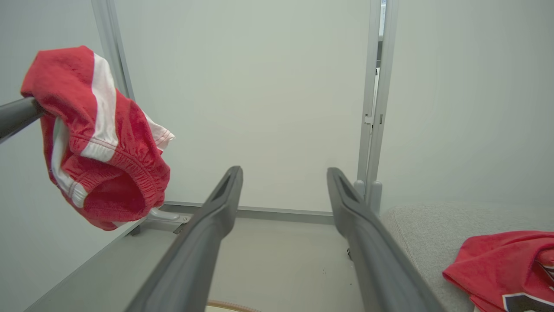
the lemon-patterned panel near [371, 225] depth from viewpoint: not visible
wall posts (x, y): [111, 52]
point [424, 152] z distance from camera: 756 millimetres
